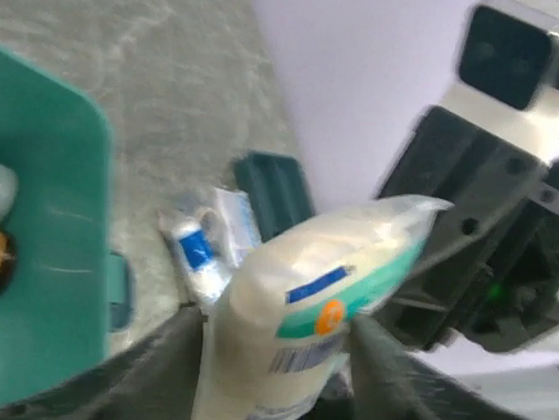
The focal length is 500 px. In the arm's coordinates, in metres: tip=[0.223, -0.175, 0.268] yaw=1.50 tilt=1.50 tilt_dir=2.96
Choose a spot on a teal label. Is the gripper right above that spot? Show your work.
Teal label: pixel (298, 325)
Spot straight below the gripper: (299, 322)
Gap right in the image ≈ -0.017 m
Gap up in the image ≈ -0.010 m
Image right, in the arm's axes = (cos(yaw), sin(yaw)) = (cos(1.50), sin(1.50)) = (0.071, 0.997)
Image up, in the arm's axes = (-sin(yaw), cos(yaw)) = (-0.997, 0.071)
Move = gap right × image right + gap up × image up = -0.017 × (0.071, 0.997) + (-0.010) × (-0.997, 0.071) = (0.009, -0.018) m
Target = tip + move = (0.223, -0.175) + (0.009, -0.018) = (0.232, -0.193) m
Length of the move = √(0.009² + (-0.018)²) = 0.02012 m
Lined up (within 0.02 m)? 0.02012 ≥ 0.02, so no
